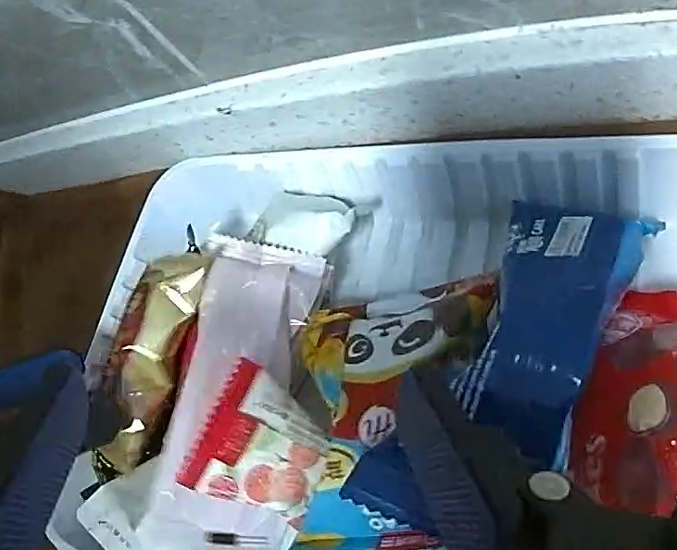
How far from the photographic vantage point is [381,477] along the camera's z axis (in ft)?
0.466

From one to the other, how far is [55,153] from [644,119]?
1.026ft

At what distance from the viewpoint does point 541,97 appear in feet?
0.609

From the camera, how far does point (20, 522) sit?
2.87 inches

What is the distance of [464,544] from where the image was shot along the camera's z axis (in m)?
0.085

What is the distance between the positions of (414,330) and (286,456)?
0.057 metres

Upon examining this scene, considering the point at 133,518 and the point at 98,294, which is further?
the point at 98,294

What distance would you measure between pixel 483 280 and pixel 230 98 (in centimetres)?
13.5

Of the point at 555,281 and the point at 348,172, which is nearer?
the point at 555,281

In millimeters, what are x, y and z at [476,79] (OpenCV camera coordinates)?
(51, -68, 187)

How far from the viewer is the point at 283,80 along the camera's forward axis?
0.220 m

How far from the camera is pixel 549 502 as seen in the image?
3.08 inches

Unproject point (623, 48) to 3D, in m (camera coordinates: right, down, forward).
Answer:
(0.099, -0.071, 0.158)

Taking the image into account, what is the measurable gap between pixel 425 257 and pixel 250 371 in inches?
3.55

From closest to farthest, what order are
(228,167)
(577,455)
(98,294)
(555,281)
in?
(577,455)
(555,281)
(228,167)
(98,294)

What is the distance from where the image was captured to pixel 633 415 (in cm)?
12.8

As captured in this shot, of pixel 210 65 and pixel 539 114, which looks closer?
pixel 539 114

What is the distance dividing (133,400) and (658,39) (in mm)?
227

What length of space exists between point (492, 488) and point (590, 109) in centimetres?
15.3

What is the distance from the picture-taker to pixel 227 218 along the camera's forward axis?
0.900 ft

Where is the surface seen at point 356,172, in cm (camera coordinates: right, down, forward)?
(0.8, -4.3, 23.3)

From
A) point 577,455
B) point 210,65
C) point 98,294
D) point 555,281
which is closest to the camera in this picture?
point 577,455

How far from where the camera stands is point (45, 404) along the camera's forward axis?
0.093 m
